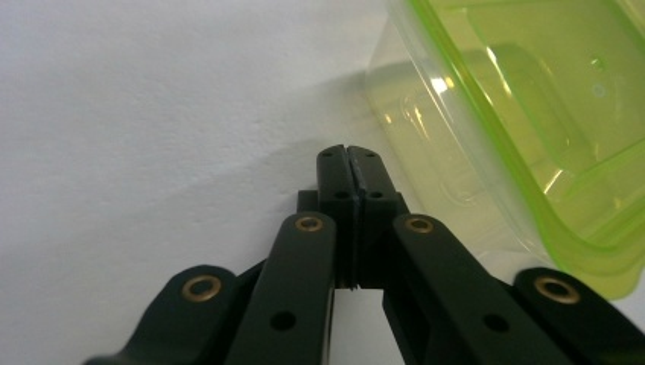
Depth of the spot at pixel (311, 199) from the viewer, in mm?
88
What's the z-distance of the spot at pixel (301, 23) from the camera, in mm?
139
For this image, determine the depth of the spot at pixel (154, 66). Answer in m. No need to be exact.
0.11
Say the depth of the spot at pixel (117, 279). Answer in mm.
85
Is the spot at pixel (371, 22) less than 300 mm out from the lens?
Yes
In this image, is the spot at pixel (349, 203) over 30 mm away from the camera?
Yes
